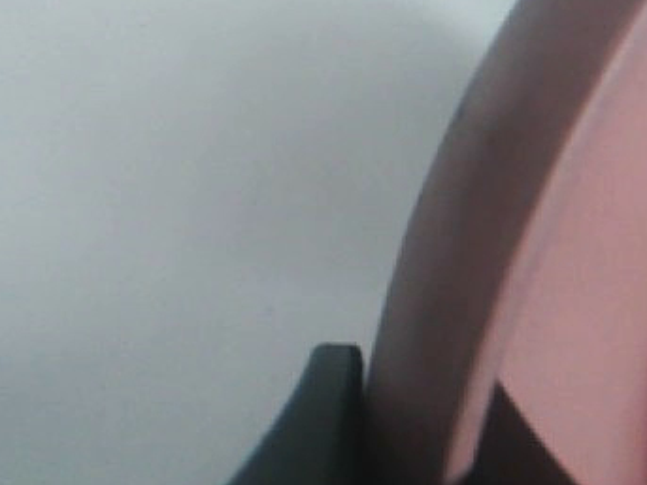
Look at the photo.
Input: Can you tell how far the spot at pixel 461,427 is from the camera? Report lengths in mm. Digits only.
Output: 84
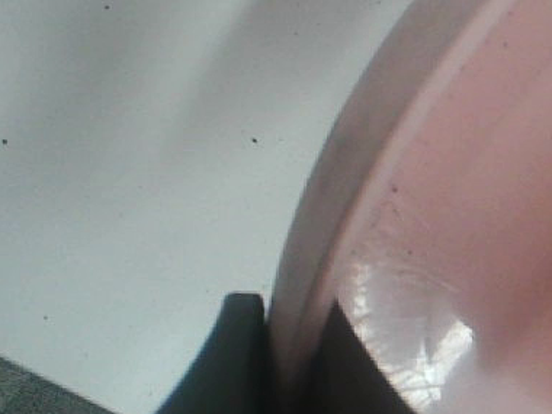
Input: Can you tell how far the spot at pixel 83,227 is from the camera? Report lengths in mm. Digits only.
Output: 209
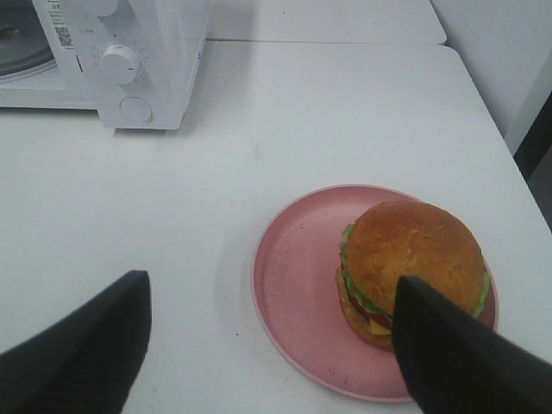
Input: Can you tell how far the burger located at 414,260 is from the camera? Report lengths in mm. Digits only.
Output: 282
